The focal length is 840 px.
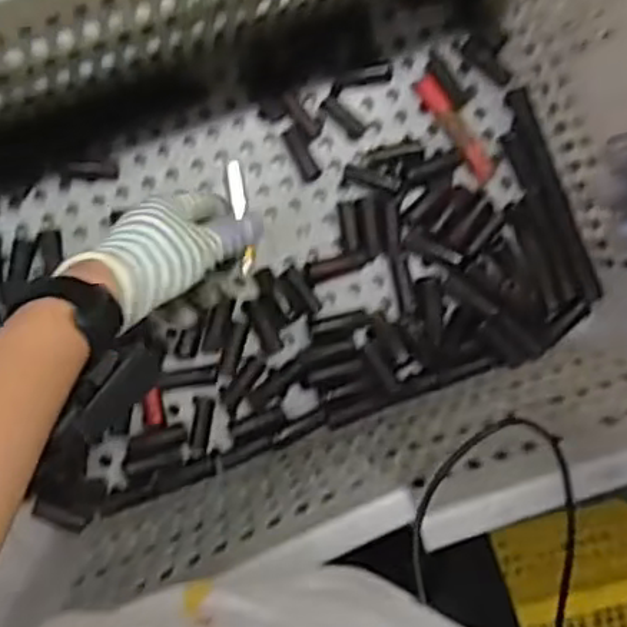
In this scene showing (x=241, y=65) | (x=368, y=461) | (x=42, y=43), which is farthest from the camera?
(x=241, y=65)

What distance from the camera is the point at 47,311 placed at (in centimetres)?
43.3

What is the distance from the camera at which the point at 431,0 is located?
0.67 m

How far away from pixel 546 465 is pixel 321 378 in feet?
0.83

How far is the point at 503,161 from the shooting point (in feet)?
2.31

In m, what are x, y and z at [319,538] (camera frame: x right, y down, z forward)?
(0.002, 0.114, 0.446)

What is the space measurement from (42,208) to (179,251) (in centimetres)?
20.3

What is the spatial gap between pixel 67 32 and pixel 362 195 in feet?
0.94

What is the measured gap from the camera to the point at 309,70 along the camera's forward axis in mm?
683

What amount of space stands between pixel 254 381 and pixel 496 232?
9.18 inches

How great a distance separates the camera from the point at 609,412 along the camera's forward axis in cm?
52.1

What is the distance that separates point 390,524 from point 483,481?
0.06m

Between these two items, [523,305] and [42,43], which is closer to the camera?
[42,43]

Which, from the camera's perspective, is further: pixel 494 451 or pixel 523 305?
pixel 523 305

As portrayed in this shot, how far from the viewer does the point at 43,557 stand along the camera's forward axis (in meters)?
0.61

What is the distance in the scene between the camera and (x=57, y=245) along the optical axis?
2.180 feet

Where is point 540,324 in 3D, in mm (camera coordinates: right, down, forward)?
(181, 7, 699)

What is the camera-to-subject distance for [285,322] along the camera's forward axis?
68.4 centimetres

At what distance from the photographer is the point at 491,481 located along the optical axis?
0.47 meters

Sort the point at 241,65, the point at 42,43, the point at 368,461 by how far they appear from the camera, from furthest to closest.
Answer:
the point at 241,65
the point at 368,461
the point at 42,43

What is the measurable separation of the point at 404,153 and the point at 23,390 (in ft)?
1.31

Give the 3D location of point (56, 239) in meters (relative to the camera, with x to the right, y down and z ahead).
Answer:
(-0.207, -0.059, 0.664)

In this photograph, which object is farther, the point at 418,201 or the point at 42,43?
the point at 418,201
